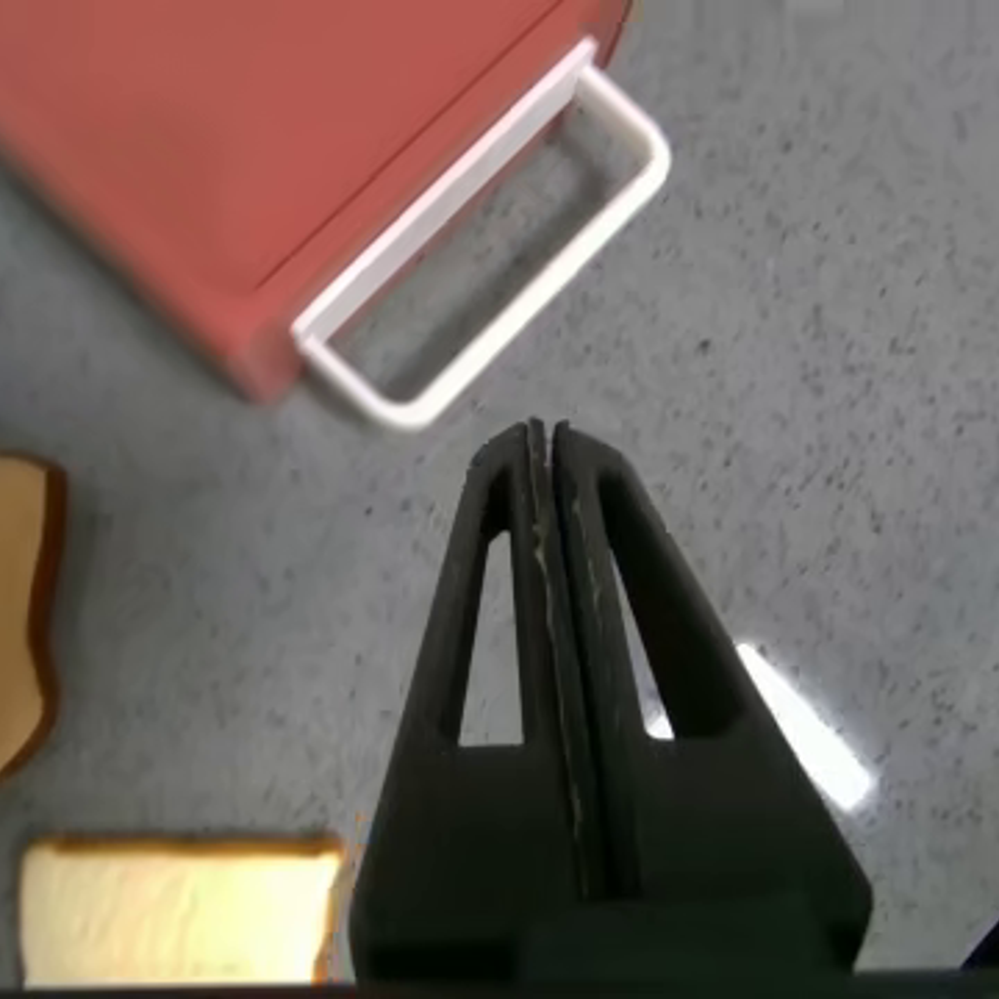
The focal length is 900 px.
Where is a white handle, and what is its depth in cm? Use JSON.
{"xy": [573, 81], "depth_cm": 32.2}
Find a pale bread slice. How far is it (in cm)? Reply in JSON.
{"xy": [145, 914], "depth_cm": 30.3}
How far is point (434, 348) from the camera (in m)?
0.354
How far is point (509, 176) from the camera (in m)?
0.364
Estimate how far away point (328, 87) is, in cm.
28.8
